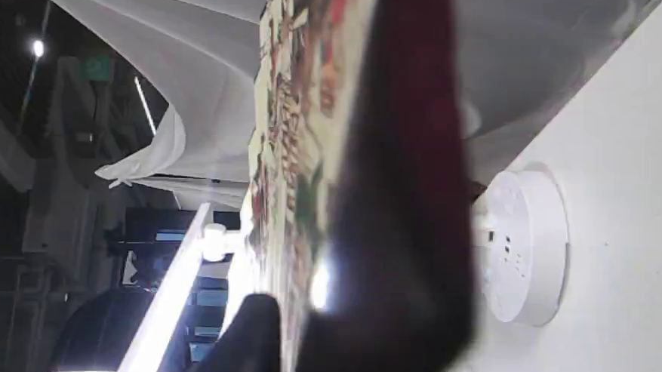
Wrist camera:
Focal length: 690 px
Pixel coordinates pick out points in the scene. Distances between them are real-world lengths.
The segment joining point (581, 292) and point (0, 186) has a length of 4.88 m.
In the depth comparison of point (173, 24) and point (95, 56), the closer one is point (173, 24).
Point (583, 66) appears at a camera distance of 1.86 m.
Of point (249, 1) and point (278, 361), the shallower in depth is point (278, 361).
The distance between the lens and point (581, 292) is 0.55 m.
In camera coordinates, point (0, 186) has a depth of 4.71 m.
The direct distance between point (278, 361) and point (249, 1) works out to 1.69 m.
